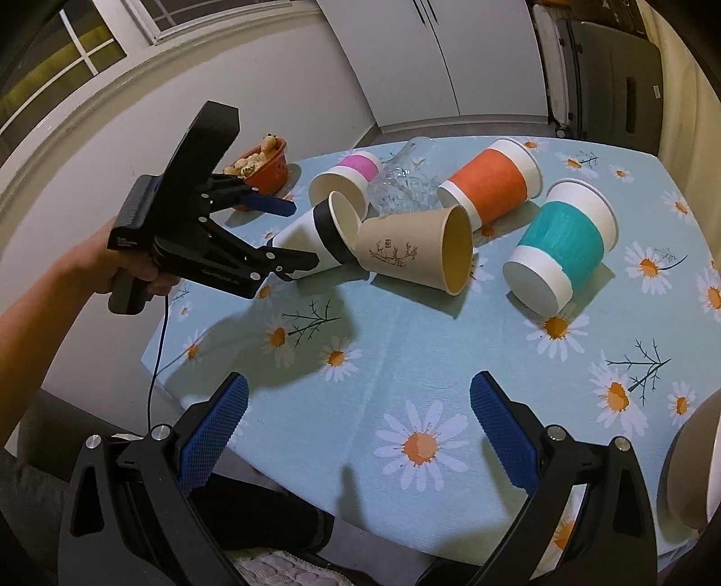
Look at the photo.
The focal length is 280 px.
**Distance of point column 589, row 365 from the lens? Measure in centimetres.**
14.2

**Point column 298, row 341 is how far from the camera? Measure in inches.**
10.2

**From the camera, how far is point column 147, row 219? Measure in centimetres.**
13.7

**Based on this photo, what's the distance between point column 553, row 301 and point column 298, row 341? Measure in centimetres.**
21.9

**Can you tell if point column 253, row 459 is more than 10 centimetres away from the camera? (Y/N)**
Y

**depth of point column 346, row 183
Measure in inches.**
11.1

